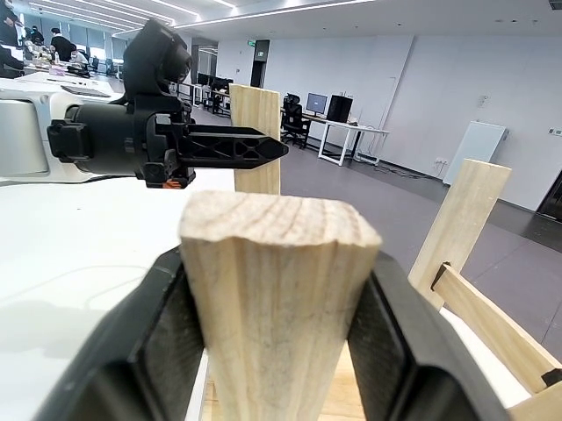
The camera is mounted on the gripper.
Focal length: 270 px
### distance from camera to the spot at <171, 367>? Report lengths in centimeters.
6.3 centimeters

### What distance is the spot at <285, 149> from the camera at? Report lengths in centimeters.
21.1 centimeters

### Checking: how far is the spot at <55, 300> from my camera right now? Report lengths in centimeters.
27.6 centimeters

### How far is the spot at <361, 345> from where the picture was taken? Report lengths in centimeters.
7.3 centimeters

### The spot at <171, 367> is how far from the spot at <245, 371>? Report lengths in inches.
1.0 inches

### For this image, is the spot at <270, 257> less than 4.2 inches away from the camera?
yep

